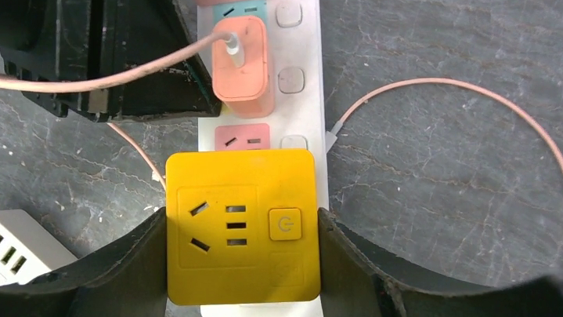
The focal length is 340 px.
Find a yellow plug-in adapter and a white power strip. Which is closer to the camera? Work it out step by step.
Yellow plug-in adapter: pixel (243, 214), depth ≈ 12.6 cm
White power strip: pixel (301, 104), depth ≈ 20.4 cm
Comparison: 12.6 < 20.4
Closer: yellow plug-in adapter
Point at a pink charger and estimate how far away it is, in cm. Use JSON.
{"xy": [240, 65], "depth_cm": 16.5}
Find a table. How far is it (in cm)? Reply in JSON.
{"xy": [466, 223], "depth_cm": 21.9}
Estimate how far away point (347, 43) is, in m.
0.236
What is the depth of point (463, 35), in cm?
22.8
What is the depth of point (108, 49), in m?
0.127
